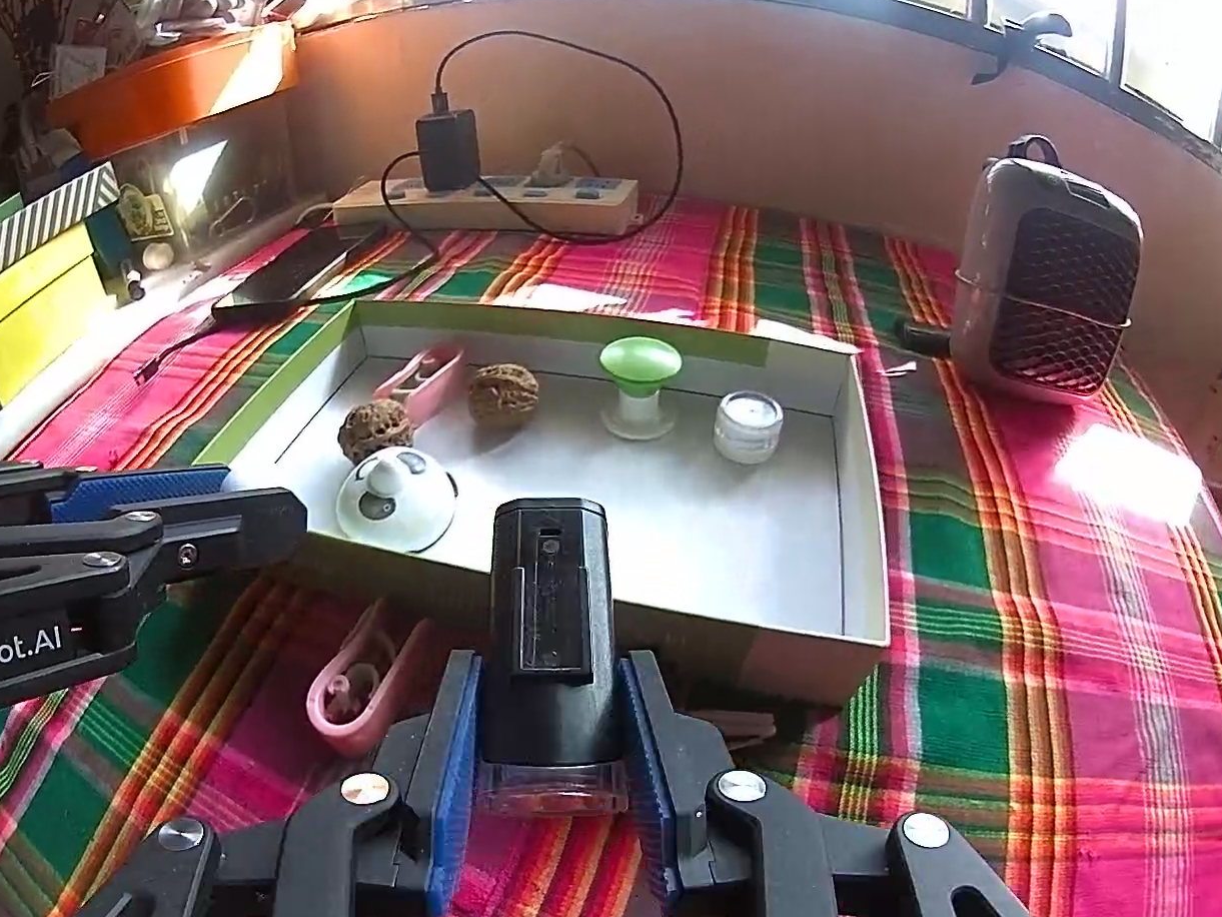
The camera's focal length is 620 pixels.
1. I'd like to know the width of the small white jar. Report lengths in centimeters.
2.7 centimetres.
2. Which has more distance from the camera: the pink clip at 373,677 or the small white jar?
The small white jar.
